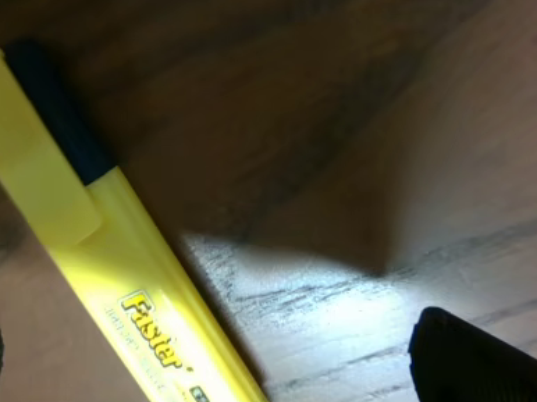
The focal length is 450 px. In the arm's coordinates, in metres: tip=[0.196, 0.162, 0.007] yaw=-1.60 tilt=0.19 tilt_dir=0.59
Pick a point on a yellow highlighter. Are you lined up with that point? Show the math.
Yellow highlighter: pixel (59, 175)
Going straight down, the gripper lands at: (207, 314)
Gap right in the picture ≈ -0.030 m
Gap up in the picture ≈ 0.035 m
Picture right, in the arm's axes = (cos(yaw), sin(yaw)) = (cos(-1.60), sin(-1.60)) = (-0.029, -1.000)
Picture up, in the arm's axes = (-sin(yaw), cos(yaw)) = (1.000, -0.029)
Move = gap right × picture right + gap up × picture up = -0.030 × (-0.029, -1.000) + 0.035 × (1.000, -0.029) = (0.036, 0.029) m
Target = tip + move = (0.196, 0.162) + (0.036, 0.029) = (0.232, 0.191) m
Length of the move = √(0.036² + 0.029²) = 0.046 m
Lined up (within 0.02 m)? 0.046 ≥ 0.02, so no
